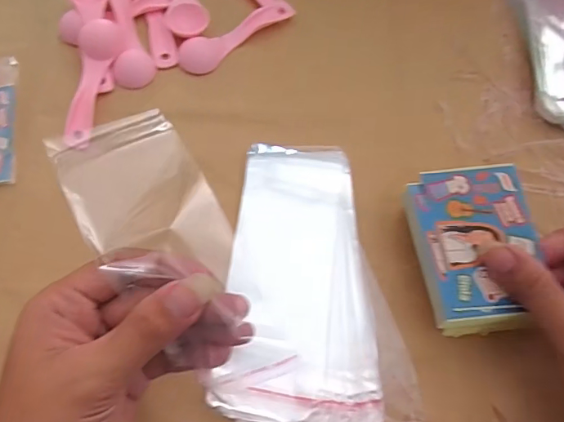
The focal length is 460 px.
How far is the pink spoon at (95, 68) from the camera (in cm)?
36.5
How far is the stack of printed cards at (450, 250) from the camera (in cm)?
29.7
